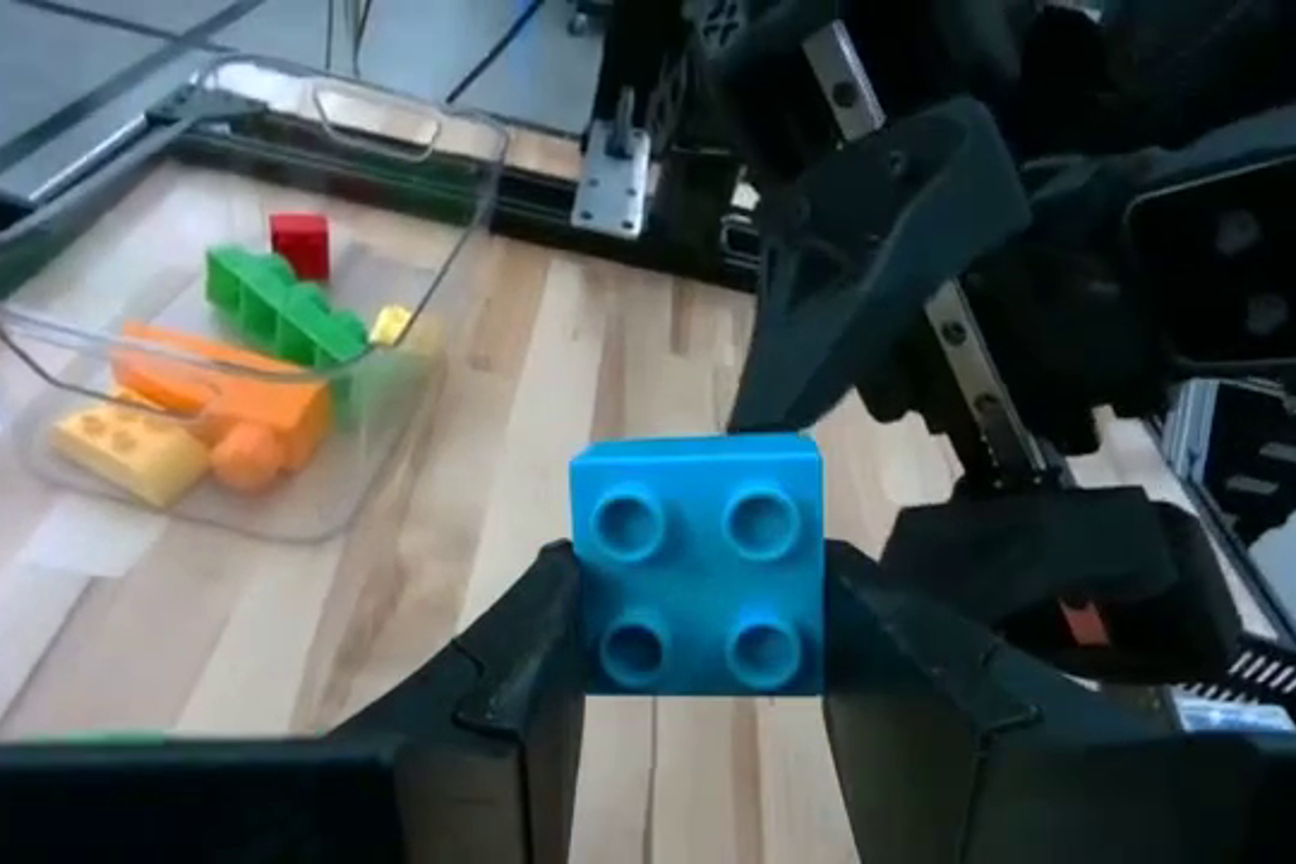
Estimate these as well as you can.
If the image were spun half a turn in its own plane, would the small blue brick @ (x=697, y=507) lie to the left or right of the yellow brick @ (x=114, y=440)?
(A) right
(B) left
(B)
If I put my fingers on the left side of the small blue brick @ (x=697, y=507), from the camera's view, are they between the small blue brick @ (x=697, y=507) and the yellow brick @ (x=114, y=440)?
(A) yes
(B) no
(A)
